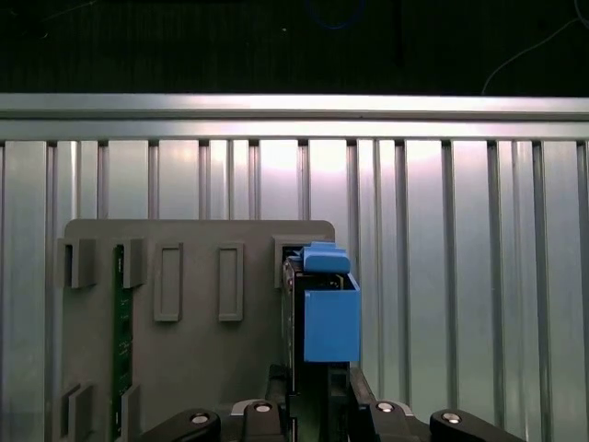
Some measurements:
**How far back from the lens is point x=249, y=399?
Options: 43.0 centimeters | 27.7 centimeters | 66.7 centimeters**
27.7 centimeters

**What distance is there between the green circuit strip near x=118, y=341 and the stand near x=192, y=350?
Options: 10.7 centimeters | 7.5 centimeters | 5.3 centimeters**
5.3 centimeters

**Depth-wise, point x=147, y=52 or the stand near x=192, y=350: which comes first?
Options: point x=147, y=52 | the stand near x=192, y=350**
the stand near x=192, y=350

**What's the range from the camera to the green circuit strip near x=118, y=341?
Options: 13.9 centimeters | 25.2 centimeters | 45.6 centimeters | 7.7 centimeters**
25.2 centimeters

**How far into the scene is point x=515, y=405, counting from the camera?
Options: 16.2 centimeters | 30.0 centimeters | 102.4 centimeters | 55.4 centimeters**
30.0 centimeters

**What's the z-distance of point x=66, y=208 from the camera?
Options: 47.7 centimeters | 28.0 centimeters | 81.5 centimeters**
28.0 centimeters

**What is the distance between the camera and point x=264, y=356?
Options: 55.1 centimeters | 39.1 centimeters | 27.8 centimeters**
27.8 centimeters

